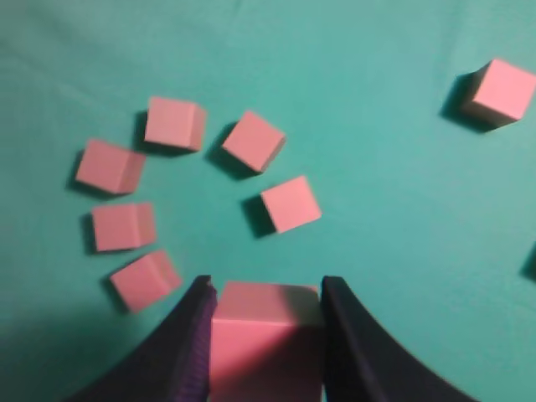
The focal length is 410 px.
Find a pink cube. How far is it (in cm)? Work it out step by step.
Location: (110, 167)
Opposite edges: (103, 189), (118, 146)
Apparent size = √((118 − 103)² + (189 − 146)²) = 46 px
Real size ≈ 3.0 cm
Depth = focal length × real size / apparent size = 410 × 3.0 / 46 = 26.7 cm
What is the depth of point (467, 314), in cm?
28.3
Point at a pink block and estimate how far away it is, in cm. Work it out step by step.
Location: (254, 141)
Opposite edges: (235, 128), (275, 156)
Apparent size = √((275 − 235)² + (156 − 128)²) = 49 px
Real size ≈ 3.3 cm
Depth = focal length × real size / apparent size = 410 × 3.3 / 49 = 27.6 cm
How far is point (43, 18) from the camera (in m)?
0.320
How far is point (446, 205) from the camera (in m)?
0.283
